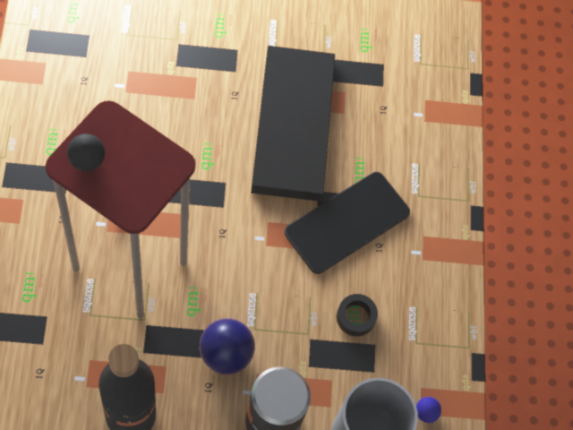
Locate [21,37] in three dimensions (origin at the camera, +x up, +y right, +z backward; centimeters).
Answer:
(24.0, -35.7, -158.5)

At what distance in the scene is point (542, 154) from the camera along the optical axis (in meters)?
2.46

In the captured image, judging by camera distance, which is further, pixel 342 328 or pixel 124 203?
pixel 342 328

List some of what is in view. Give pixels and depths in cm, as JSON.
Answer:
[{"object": "phone", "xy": [346, 222], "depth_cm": 150.8}]

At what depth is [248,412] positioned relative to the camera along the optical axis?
1345 millimetres

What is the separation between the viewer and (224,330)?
54.18 inches

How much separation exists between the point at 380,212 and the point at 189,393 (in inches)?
13.42

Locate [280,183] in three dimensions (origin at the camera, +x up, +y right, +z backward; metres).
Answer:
(0.041, -0.007, -1.504)

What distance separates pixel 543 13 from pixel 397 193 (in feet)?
4.02

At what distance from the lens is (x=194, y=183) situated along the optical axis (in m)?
1.52

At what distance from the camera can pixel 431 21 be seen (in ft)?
5.42

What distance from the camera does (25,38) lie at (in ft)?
5.20

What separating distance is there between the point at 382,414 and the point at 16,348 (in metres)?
0.45

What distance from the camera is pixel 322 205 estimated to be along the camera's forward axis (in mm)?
1515

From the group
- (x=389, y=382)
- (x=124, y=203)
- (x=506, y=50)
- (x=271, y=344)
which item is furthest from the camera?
(x=506, y=50)

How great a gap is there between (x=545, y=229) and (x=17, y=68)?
4.039 ft

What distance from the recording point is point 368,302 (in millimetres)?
1455

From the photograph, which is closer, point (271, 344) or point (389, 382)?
point (389, 382)
